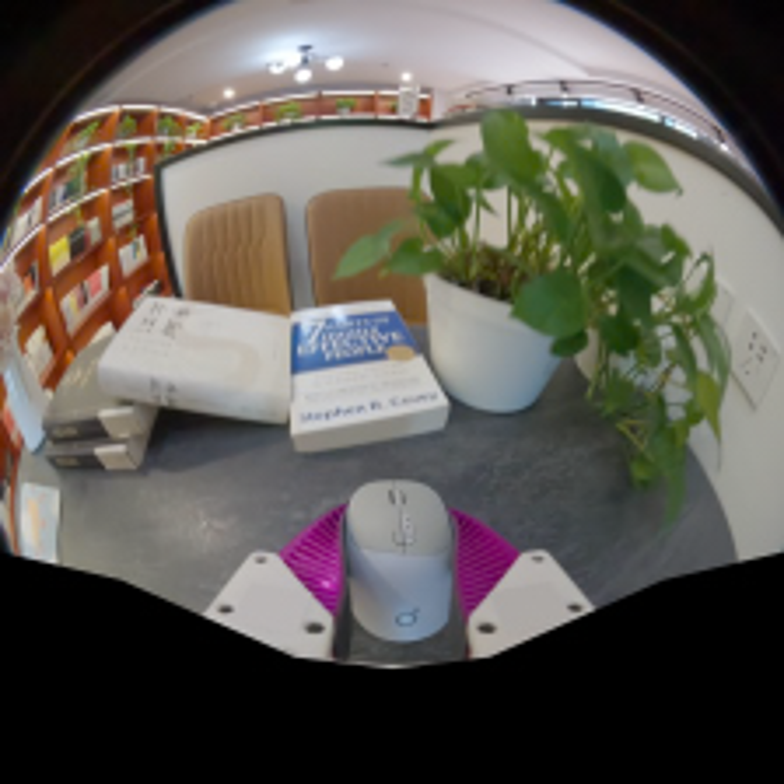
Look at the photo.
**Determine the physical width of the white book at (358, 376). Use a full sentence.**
For the white book at (358, 376), the width is 5.4 inches.

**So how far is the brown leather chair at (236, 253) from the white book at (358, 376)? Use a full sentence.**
Going straight from the brown leather chair at (236, 253) to the white book at (358, 376) covers 37.0 inches.

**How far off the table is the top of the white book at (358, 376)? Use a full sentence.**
The top of the white book at (358, 376) is 1.4 inches above the table.

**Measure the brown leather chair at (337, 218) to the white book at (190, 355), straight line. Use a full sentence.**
A straight line from the brown leather chair at (337, 218) to the white book at (190, 355) would be 25.9 inches long.

